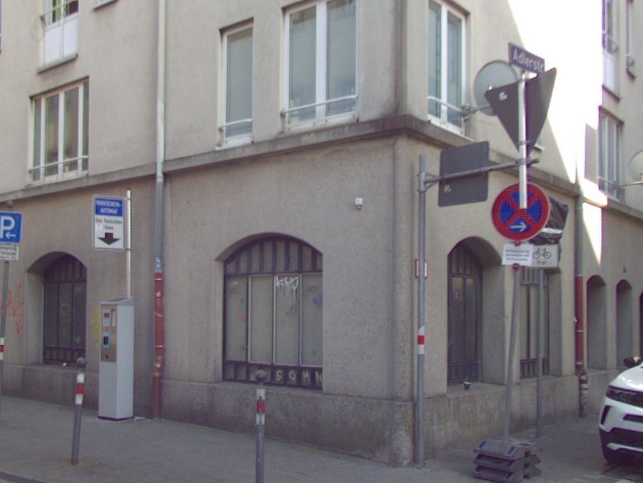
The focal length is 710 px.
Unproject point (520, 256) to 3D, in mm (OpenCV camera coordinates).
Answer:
(2694, 224, 10310)

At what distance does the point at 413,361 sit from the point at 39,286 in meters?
7.21

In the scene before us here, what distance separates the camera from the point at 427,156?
26.1 feet

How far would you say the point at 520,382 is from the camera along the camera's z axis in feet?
33.2

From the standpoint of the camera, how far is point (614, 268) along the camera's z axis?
549 inches

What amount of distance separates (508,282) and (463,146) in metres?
2.19

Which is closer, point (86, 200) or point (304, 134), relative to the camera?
point (304, 134)

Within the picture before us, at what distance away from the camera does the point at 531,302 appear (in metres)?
11.1

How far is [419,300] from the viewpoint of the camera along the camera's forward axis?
793cm

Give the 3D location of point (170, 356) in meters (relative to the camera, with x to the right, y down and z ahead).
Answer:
(-2.10, 1.55, 9.60)

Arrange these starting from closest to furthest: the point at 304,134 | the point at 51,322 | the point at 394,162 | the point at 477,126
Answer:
1. the point at 394,162
2. the point at 304,134
3. the point at 477,126
4. the point at 51,322

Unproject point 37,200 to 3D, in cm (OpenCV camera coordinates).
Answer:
(-485, -71, 1159)

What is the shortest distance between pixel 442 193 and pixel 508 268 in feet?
6.89

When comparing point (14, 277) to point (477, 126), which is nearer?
point (477, 126)

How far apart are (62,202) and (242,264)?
12.7 ft

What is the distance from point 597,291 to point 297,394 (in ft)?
24.9

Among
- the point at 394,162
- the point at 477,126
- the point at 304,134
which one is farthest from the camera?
the point at 477,126

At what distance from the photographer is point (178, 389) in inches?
370

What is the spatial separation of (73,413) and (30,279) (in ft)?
9.36

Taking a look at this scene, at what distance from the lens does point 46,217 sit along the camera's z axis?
11452 millimetres

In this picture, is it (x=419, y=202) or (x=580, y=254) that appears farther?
(x=580, y=254)

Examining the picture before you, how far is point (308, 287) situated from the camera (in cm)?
874

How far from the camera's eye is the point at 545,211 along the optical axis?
24.3 feet
